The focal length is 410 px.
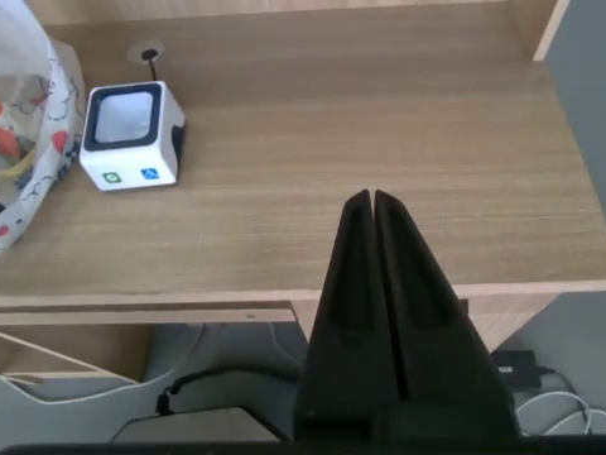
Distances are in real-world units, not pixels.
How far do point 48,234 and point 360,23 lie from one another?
1.661 ft

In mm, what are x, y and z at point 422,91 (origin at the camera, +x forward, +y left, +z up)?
(541, -161, 183)

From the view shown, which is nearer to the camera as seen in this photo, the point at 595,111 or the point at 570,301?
the point at 570,301

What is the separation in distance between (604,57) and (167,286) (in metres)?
1.957

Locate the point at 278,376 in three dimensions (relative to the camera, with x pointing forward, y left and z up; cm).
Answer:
(104.5, 6.0, -37.3)

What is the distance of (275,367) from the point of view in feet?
3.465

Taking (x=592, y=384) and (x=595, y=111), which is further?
(x=595, y=111)

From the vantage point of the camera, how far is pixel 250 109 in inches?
21.46

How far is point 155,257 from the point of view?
0.450 m

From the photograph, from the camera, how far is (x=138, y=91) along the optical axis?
500 mm

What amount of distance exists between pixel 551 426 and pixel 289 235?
3.096 ft

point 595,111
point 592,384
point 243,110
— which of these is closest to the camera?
point 243,110

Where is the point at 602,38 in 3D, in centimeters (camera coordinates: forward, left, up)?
(164.1, -127.8, 80.6)

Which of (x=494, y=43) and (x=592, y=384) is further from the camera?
(x=592, y=384)

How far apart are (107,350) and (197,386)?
0.230 metres

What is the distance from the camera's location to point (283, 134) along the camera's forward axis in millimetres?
519

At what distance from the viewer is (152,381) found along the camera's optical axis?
1.077m

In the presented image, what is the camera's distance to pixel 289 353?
3.507ft

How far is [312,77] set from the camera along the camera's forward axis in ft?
1.856

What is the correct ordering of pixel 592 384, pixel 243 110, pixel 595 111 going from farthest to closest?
pixel 595 111, pixel 592 384, pixel 243 110

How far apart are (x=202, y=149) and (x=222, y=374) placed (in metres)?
0.724

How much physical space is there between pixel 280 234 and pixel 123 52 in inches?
15.69

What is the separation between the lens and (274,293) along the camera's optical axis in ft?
1.392
